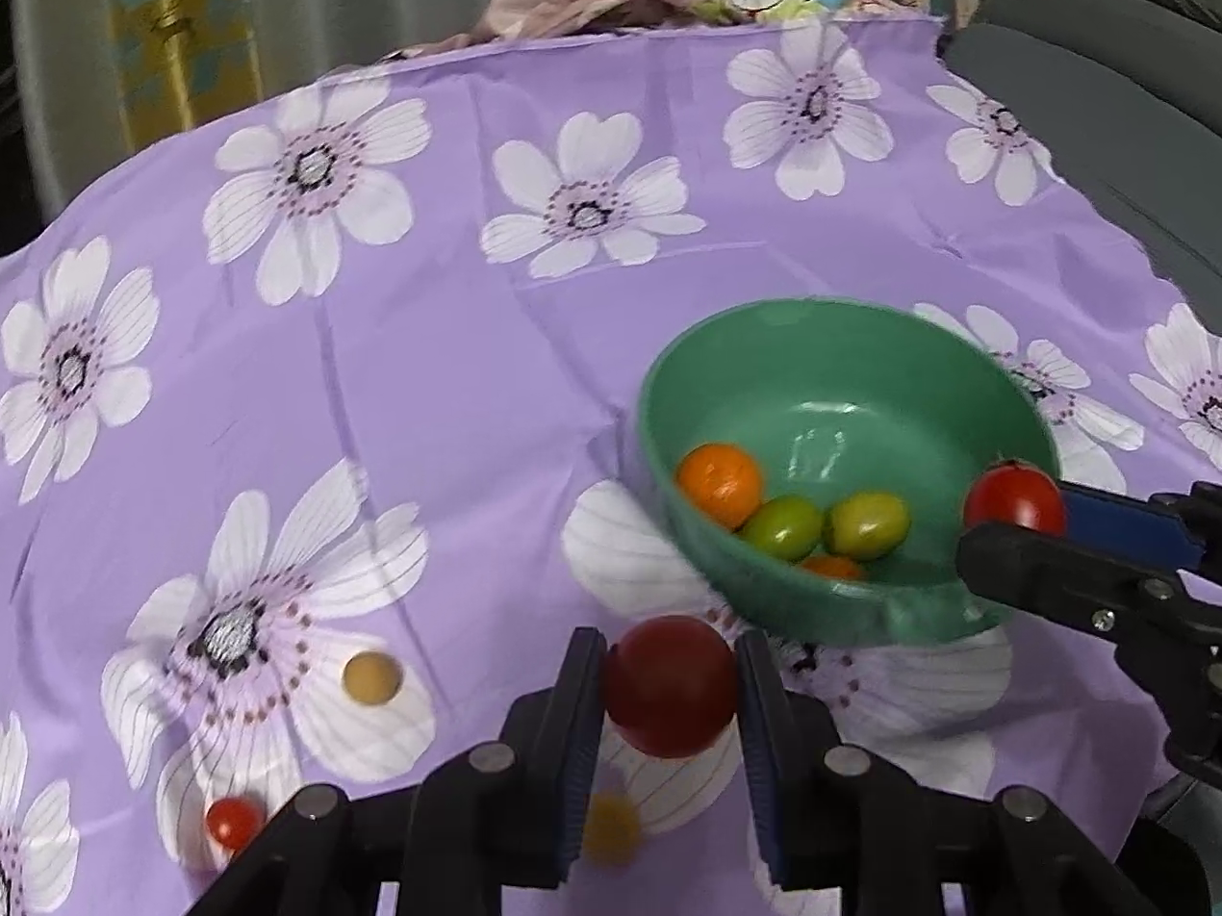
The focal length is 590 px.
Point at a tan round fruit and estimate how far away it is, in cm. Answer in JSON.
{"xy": [370, 676], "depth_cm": 23.1}
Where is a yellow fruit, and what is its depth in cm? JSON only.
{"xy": [611, 828], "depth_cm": 19.1}
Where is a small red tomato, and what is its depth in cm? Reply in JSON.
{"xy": [234, 821], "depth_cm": 17.2}
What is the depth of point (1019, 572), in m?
0.108
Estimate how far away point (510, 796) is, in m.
0.071
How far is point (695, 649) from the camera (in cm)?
10.7
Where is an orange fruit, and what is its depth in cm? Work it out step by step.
Pixel: (720, 484)
Endpoints: (689, 452), (756, 510)
Size in pixels = √((756 - 689)² + (510 - 452)²) = 89 px
True size ≈ 4.4 cm
Distance = focal length × true size / size in pixels = 590 × 4.4 / 89 = 29.2 cm
